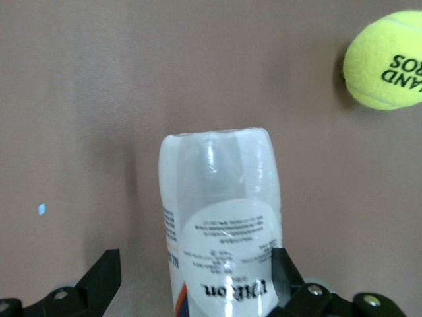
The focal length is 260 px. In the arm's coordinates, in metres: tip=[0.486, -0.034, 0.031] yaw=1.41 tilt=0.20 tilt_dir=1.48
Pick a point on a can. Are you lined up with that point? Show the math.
Can: pixel (220, 218)
Going straight down, the gripper lands at: (195, 252)
Gap right in the picture ≈ 0.009 m
Gap up in the picture ≈ 0.032 m
Picture right, in the arm's axes = (cos(yaw), sin(yaw)) = (cos(1.41), sin(1.41)) = (0.160, 0.987)
Picture up, in the arm's axes = (-sin(yaw), cos(yaw)) = (-0.987, 0.160)
Move = gap right * picture right + gap up * picture up = 0.009 * (0.160, 0.987) + 0.032 * (-0.987, 0.160) = (-0.030, 0.014) m
New position = tip + move = (0.486, -0.034) + (-0.030, 0.014) = (0.456, -0.020) m
Distance to move = sqrt((-0.030)^2 + 0.014^2) = 0.033 m
Lined up (within 0.02 m)? 0.033 >= 0.02, so no
